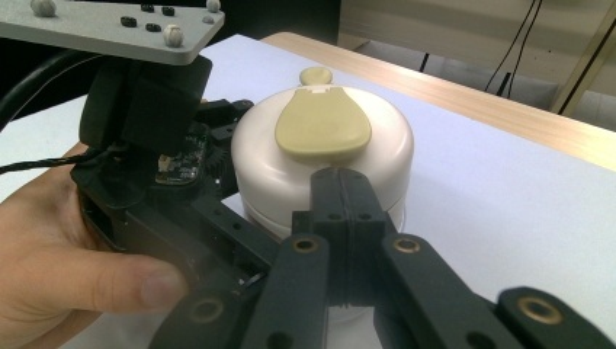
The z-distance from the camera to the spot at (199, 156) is 14 cm.
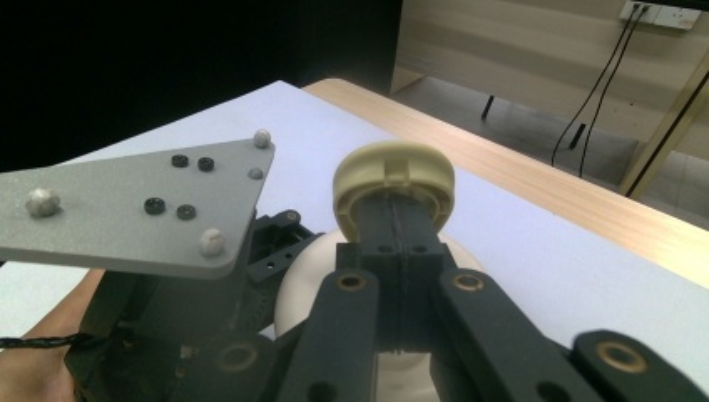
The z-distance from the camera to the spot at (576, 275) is 27 cm.
